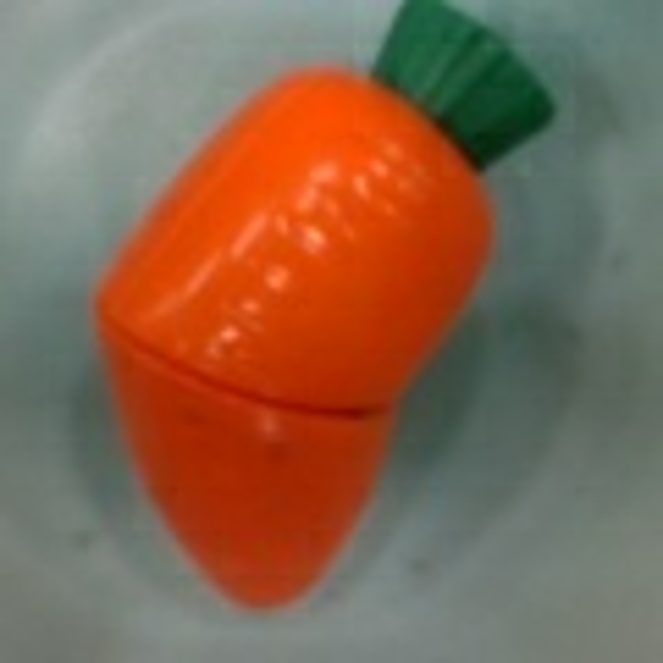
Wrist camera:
> Which would the camera see as farther away: the carrot at (295, 334) or the point at (461, 511)?
point at (461, 511)
> Please tell me the depth of the light-blue bowl at (593, 455) as seen from the camera. Measure in centimetres.
11.6
> Between the carrot at (295, 334) and the light-blue bowl at (593, 455), what's the distance? Measure in centimetres.
5.5
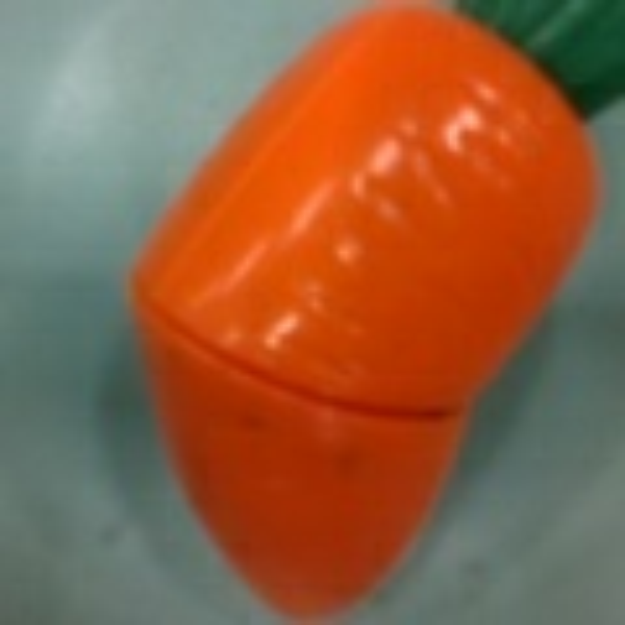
> Which would the camera see as farther away: the point at (33, 263) or the carrot at (356, 315)?
point at (33, 263)
> Please tell me the depth of the pale bowl floor at (80, 158) as seen from the camera. Measure in centimetres.
9.3
> Between the point at (580, 533) and the pale bowl floor at (80, 158), what's the distance? Measure in centimetres.
7.6
